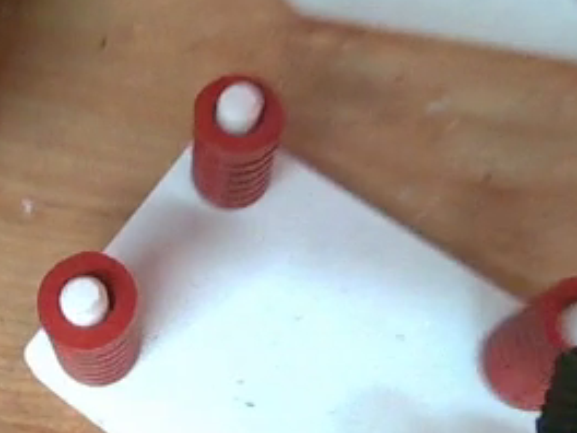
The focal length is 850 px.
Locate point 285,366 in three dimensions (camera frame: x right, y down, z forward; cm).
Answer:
(-0.2, 5.0, 30.4)

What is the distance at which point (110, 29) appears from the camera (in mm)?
361

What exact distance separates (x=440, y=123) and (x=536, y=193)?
0.045 metres

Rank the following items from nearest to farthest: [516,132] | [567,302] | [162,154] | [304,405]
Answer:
[567,302]
[304,405]
[162,154]
[516,132]

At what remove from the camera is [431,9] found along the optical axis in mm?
353

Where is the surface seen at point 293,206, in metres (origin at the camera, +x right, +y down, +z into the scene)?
(0.001, -0.004, 0.326)

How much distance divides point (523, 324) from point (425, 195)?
85mm

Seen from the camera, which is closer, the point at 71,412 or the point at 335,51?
the point at 71,412

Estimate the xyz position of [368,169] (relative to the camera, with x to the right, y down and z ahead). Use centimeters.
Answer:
(3.1, -2.0, 35.2)

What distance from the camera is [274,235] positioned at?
1.052ft

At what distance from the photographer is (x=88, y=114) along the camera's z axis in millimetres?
345

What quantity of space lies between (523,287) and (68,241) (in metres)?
0.172

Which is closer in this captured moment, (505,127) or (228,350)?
(228,350)

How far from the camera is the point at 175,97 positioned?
0.353 m

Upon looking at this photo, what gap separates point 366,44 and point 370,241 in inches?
3.80

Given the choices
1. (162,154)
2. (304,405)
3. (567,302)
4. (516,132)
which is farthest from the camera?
(516,132)

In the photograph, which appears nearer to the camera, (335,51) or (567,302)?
(567,302)

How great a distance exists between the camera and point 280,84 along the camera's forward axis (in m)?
0.362

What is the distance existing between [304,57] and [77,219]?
12.0cm

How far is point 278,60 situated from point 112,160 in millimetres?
85

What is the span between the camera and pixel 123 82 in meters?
0.353

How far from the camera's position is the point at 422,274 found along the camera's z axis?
32.2cm

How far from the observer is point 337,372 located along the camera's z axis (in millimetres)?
306
